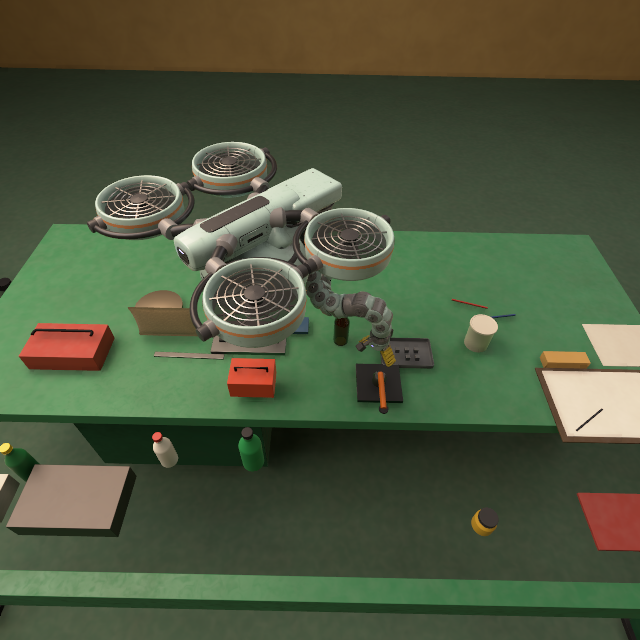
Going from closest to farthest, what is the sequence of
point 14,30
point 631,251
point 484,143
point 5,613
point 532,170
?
point 5,613
point 631,251
point 532,170
point 484,143
point 14,30

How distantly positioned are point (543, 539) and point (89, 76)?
7.513 meters

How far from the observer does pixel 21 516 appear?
1.370 meters

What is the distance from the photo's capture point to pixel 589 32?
6022mm

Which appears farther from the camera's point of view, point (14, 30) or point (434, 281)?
point (14, 30)

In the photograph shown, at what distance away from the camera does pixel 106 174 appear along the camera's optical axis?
4501 millimetres

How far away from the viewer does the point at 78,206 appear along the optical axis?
4114 millimetres

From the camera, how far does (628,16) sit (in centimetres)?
588.0

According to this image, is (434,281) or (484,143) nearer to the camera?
(434,281)

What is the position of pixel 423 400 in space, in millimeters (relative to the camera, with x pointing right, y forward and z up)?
(413, 1764, -321)

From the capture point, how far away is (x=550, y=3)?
5788 millimetres

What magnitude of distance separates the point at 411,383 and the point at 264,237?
0.919m

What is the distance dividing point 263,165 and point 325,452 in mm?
1678

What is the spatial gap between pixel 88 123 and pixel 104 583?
543.8 cm

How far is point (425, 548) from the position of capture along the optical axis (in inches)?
85.90

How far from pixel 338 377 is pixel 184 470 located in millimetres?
1175

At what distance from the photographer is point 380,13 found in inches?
232.24

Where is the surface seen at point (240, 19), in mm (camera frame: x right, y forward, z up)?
(-1074, 5975, 4059)

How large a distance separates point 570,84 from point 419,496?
6.595m

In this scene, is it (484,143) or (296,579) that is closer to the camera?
(296,579)

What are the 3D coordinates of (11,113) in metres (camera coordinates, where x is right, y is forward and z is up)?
(-3.786, 5.428, 2.534)

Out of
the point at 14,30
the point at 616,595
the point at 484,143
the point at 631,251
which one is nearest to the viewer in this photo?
the point at 616,595

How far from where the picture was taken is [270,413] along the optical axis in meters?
1.715
